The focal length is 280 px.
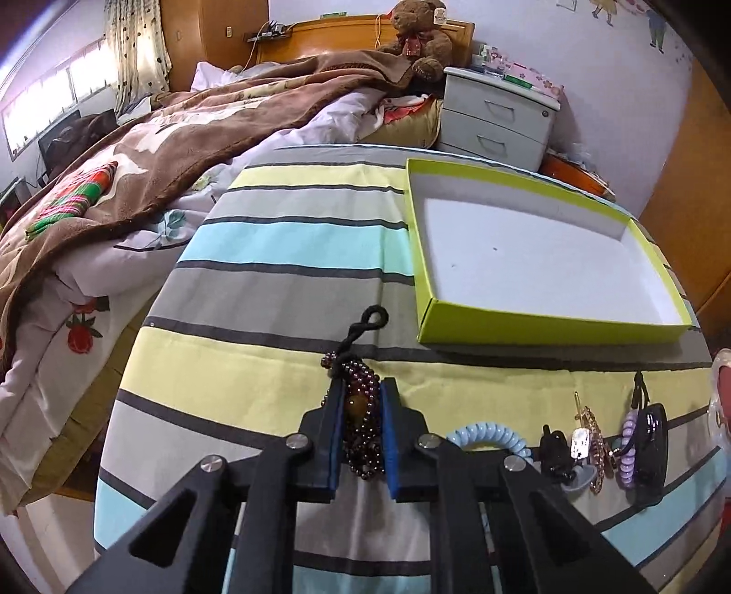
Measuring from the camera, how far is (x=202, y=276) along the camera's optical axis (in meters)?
0.167

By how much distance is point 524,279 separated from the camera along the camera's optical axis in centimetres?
16.8

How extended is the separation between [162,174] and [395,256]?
457 millimetres

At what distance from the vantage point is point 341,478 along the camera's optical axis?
4.10 inches

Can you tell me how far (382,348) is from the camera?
140mm

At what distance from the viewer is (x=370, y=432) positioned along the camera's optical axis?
11.1 centimetres

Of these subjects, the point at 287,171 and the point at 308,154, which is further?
the point at 308,154

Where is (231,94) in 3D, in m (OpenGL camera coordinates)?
(-0.521, 0.885, -0.779)

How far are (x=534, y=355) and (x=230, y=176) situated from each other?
0.452 metres

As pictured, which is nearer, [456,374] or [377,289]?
[456,374]

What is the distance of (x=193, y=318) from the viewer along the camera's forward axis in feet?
0.484

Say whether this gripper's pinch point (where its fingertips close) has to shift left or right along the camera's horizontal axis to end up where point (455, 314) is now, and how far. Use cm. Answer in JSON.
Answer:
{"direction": "right", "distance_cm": 4.1}

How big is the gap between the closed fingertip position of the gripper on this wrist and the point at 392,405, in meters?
0.031

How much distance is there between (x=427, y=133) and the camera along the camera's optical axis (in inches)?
31.68

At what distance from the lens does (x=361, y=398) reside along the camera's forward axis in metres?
0.118

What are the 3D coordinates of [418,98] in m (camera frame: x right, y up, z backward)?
(0.203, 0.772, -0.772)

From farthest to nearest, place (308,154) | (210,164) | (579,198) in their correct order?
(210,164) > (308,154) > (579,198)

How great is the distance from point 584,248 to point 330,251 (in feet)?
0.756

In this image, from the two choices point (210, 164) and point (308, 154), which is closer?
point (308, 154)

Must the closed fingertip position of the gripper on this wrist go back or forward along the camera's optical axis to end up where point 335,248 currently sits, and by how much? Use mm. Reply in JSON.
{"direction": "forward", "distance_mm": 51}

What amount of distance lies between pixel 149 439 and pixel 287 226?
16.8cm

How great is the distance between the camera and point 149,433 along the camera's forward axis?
10.6 centimetres

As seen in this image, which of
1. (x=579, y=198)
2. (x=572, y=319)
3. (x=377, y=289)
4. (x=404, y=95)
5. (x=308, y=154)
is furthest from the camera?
(x=404, y=95)

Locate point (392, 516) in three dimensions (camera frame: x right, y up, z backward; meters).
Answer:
(0.013, -0.084, -0.095)

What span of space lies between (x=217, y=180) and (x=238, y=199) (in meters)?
0.204

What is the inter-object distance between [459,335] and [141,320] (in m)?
0.457

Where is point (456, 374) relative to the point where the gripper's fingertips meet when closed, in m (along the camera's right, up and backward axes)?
(0.047, 0.005, -0.002)
